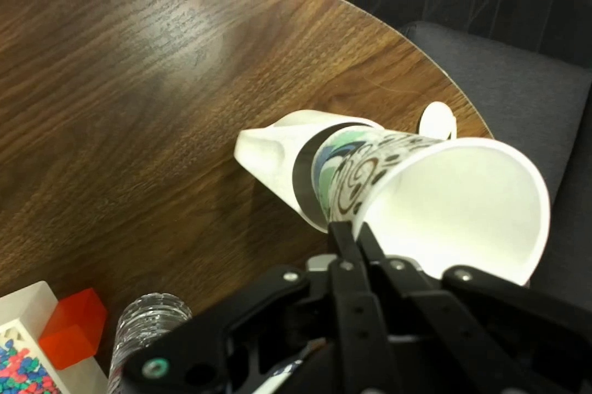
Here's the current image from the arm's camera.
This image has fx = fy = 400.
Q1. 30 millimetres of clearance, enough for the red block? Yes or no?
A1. No.

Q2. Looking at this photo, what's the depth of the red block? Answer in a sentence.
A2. In this image, the depth of the red block is roughly 290 millimetres.

